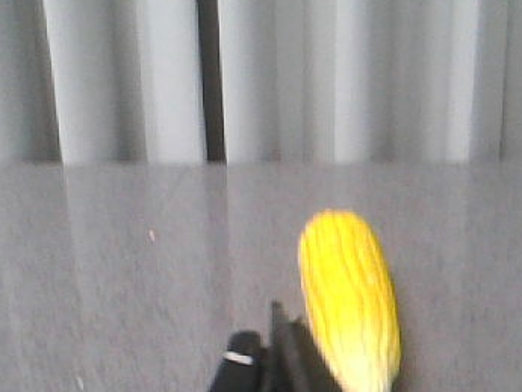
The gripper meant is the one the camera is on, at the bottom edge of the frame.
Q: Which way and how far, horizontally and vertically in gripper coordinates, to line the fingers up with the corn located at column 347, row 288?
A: 1.6 in right / 4.6 in down
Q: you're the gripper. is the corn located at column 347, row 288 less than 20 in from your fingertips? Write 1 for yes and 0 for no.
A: 1
